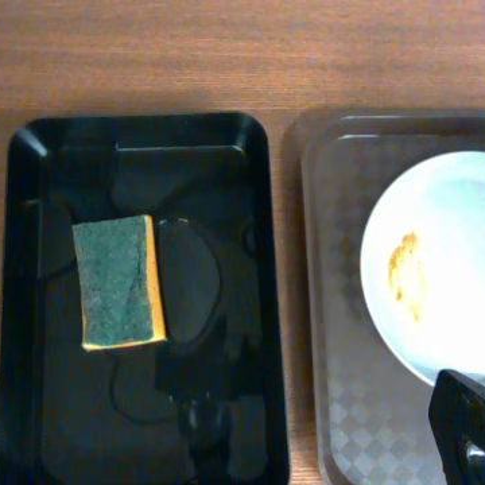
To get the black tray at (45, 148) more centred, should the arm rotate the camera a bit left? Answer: yes
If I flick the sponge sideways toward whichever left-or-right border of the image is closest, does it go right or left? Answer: left
